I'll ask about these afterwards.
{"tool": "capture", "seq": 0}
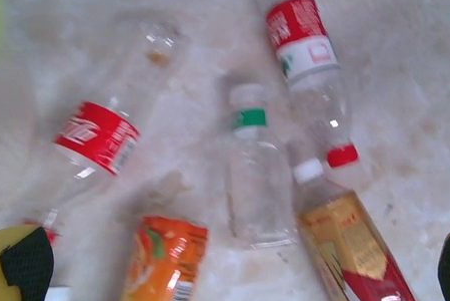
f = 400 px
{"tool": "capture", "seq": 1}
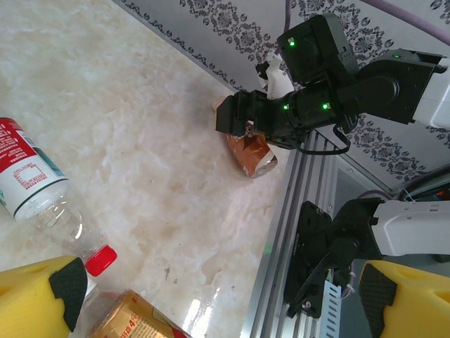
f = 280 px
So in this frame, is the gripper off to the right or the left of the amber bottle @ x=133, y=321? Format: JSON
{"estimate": "right"}
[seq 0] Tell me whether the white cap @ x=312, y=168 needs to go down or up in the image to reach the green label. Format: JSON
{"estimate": "up"}
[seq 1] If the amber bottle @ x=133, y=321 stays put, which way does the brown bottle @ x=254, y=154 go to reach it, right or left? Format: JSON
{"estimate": "left"}
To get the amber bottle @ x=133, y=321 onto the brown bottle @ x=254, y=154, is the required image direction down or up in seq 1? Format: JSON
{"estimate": "up"}
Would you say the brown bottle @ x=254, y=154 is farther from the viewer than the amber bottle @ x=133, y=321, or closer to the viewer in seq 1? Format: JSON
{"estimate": "farther"}
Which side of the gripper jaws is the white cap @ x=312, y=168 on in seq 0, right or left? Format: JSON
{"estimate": "right"}
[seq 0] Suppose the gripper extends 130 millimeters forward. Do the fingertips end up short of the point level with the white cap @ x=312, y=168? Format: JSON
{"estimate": true}
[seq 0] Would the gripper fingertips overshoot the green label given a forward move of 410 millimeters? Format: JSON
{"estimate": true}
